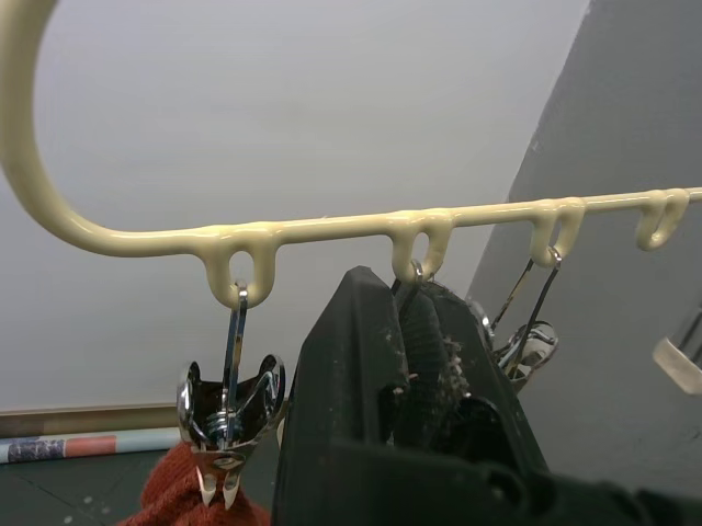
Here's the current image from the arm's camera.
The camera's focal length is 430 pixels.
quick check: the spot at pixel x=320, y=320 or the spot at pixel x=588, y=38 closer to cam?
=> The spot at pixel x=320, y=320
Calculate the distance from the spot at pixel x=177, y=233 to the spot at pixel x=320, y=320. Use m.
=> About 0.036 m
What distance separates the spot at pixel x=177, y=233 from the camera in m?
=> About 0.091 m
Distance to the spot at pixel x=577, y=37 exceeds distance to the spot at pixel x=614, y=199 by how much in m?
=> About 0.643 m
How far is it from the spot at pixel x=67, y=436 over to the spot at pixel x=431, y=338 in m?
=> About 1.027 m
What's the camera depth reading for the spot at pixel x=67, y=436 in m?
=> About 0.860 m
